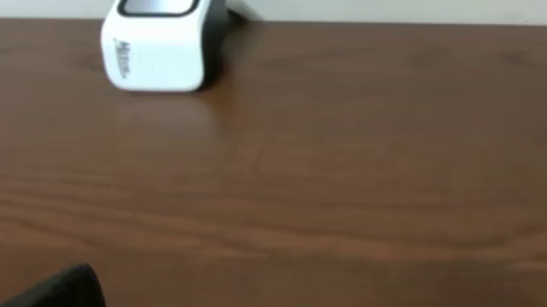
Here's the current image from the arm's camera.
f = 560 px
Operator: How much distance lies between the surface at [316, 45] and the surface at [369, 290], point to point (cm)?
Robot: about 31.8 cm
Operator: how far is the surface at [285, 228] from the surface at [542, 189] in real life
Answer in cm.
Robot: about 16.8 cm
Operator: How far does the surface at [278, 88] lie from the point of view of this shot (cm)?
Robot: about 49.4 cm
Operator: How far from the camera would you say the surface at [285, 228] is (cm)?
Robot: about 34.9 cm
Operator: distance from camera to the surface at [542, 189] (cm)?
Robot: about 34.3 cm
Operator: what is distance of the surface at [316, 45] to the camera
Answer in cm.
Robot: about 56.0 cm
